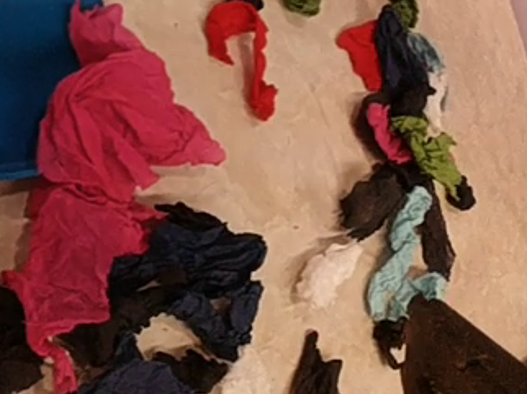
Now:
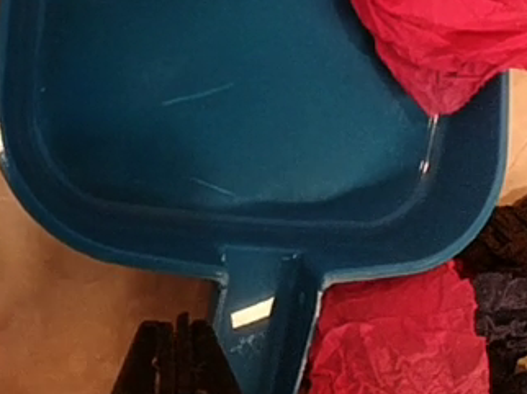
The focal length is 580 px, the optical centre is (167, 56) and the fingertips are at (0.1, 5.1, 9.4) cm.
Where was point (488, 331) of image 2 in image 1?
[168, 251]
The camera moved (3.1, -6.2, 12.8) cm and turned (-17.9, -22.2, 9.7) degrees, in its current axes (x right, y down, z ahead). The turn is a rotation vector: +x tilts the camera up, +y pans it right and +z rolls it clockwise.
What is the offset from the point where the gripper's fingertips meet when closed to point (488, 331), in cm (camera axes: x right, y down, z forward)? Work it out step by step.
Match in image 1: (168, 251)
Lens distortion: too large to triangulate
Depth ≈ 10.7 cm
Right of the camera ≈ 7.3 cm
Down from the camera ≈ 6.2 cm
Offset = (right, down, depth) - fingertips = (7.3, 6.2, 10.7) - (0.1, 5.1, 9.4) = (7.2, 1.1, 1.3) cm
Would the fingertips close on that exact spot? no
